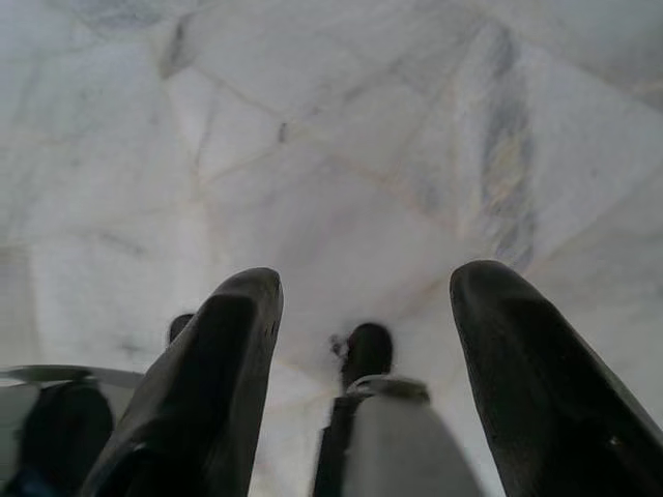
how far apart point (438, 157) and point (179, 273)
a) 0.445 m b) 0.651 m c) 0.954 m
a) 0.445 m
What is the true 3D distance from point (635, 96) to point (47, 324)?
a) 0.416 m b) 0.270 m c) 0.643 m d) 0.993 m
d) 0.993 m
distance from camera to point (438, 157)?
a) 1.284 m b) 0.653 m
b) 0.653 m
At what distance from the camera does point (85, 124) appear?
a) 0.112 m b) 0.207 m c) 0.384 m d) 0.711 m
d) 0.711 m
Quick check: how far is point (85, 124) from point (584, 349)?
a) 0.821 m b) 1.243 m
a) 0.821 m
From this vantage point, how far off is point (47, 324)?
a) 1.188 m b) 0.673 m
b) 0.673 m
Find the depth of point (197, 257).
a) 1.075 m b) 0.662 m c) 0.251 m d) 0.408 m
b) 0.662 m
